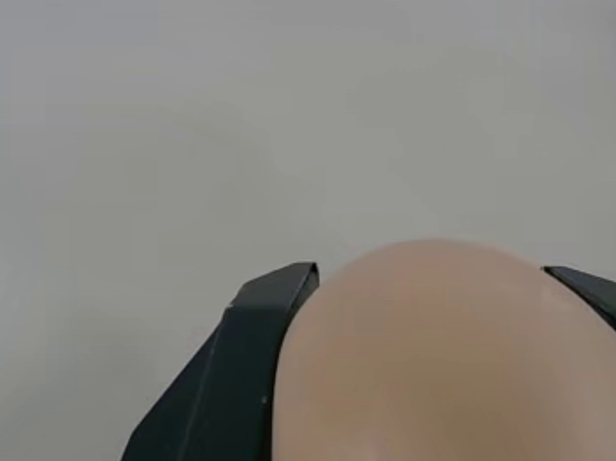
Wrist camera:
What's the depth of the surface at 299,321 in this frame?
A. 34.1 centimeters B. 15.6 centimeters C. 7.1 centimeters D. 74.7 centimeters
C.
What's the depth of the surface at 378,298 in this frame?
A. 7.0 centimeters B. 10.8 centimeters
A.
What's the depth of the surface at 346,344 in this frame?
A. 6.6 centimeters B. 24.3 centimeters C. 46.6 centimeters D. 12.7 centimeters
A.
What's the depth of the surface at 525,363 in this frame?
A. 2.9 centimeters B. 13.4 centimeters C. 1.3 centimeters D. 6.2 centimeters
D.
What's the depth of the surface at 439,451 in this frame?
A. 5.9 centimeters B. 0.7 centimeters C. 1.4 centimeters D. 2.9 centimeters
A.
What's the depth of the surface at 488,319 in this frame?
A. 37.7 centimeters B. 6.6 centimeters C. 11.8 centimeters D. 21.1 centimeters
B.
